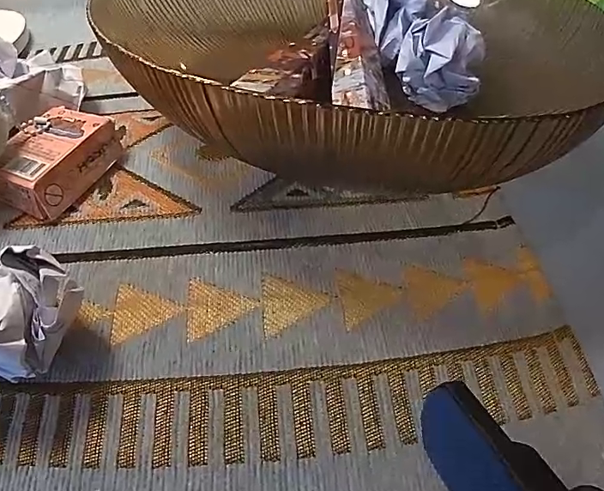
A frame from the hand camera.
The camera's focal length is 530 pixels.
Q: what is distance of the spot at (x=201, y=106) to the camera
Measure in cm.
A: 16.4cm
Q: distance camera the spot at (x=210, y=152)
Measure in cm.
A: 25.1cm
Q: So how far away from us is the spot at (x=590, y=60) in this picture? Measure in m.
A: 0.228m
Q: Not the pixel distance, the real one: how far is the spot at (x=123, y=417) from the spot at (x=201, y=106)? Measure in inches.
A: 4.0in
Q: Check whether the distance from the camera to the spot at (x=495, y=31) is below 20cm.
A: No
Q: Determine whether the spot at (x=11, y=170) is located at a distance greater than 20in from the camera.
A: No
